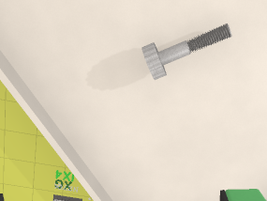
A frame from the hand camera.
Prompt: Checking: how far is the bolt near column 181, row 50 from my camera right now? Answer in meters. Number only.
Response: 0.259

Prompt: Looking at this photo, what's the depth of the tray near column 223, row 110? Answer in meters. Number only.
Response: 0.289

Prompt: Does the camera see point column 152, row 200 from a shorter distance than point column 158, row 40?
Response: No

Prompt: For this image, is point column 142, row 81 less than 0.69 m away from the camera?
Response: Yes

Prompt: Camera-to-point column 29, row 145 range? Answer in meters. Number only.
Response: 0.307

